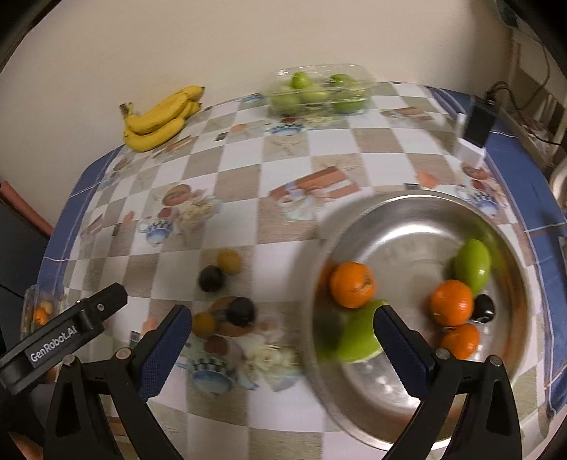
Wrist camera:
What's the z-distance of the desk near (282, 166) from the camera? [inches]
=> The depth is 10.9 inches.
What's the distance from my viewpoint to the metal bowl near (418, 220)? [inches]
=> It's 7.6 inches away.
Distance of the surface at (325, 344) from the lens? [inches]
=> It's 5.9 inches away.
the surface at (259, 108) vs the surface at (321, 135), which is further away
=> the surface at (259, 108)
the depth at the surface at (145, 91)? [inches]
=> Estimated at 15.0 inches.
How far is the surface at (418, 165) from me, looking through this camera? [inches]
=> About 9.4 inches.
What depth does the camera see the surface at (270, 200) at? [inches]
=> Roughly 9.9 inches from the viewpoint.
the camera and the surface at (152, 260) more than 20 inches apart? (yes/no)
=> no
